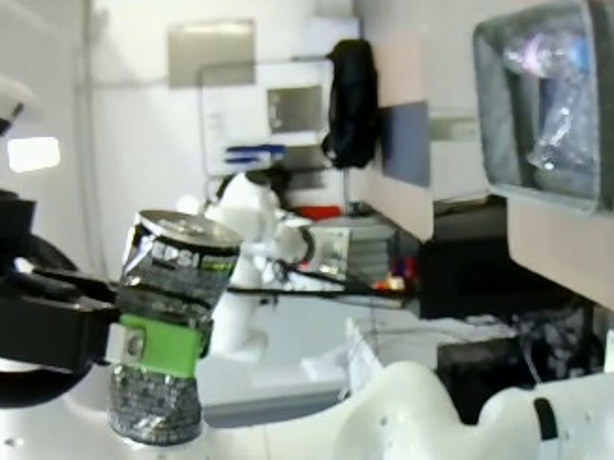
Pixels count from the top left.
* **nearer of pixel (301, 245) and pixel (293, 19):** pixel (301, 245)
* **range to pixel (92, 340) (m):** 0.3
* **closest to lens, pixel (278, 136) or pixel (581, 98):** pixel (581, 98)
* **pixel (36, 184) camera distance (m):** 4.3
* **pixel (314, 96) depth (from camera) (m):** 5.7
